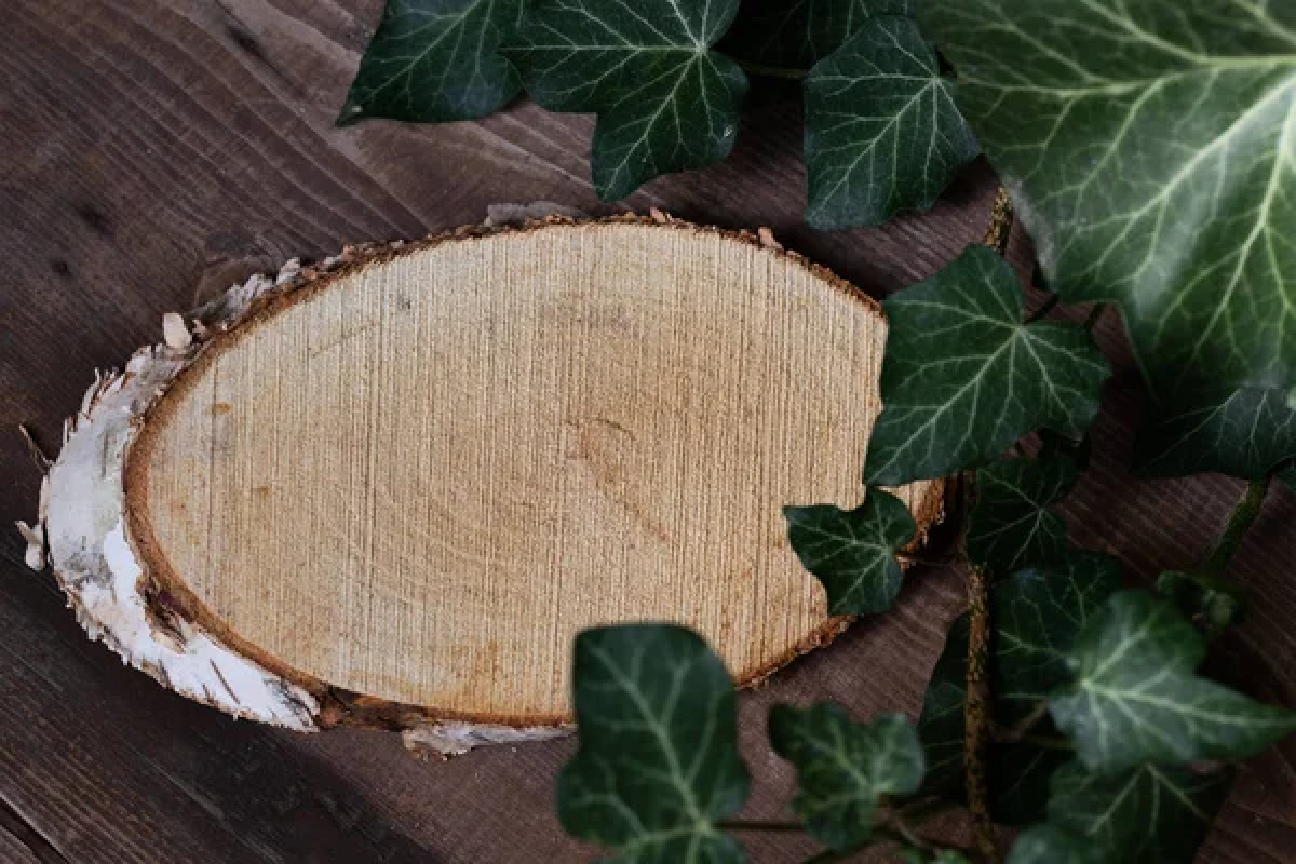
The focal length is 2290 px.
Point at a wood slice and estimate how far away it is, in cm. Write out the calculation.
Pixel: (467, 471)
Endpoints: (52, 556), (875, 394)
Span in pixels = sqrt((875 - 52)**2 + (556 - 394)**2) = 839 px
Actual span ~ 18.3 cm
Distance = focal length * actual span / span in pixels = 2290 * 18.3 / 839 = 49.9 cm
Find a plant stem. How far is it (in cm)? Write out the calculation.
Pixel: (1236, 525)
Endpoints: (1210, 573), (1264, 478)
Span in pixels = sqrt((1264 - 1210)**2 + (573 - 478)**2) = 109 px
Actual span ~ 2.3 cm
Distance = focal length * actual span / span in pixels = 2290 * 2.3 / 109 = 48.3 cm
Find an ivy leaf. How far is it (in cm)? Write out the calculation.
Pixel: (1016, 677)
Endpoints: (960, 793), (1072, 551)
Span in pixels = sqrt((1072 - 960)**2 + (793 - 551)**2) = 267 px
Actual span ~ 5.5 cm
Distance = focal length * actual span / span in pixels = 2290 * 5.5 / 267 = 47.2 cm
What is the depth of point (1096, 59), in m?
0.423
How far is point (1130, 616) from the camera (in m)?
0.419
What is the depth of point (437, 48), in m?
0.517
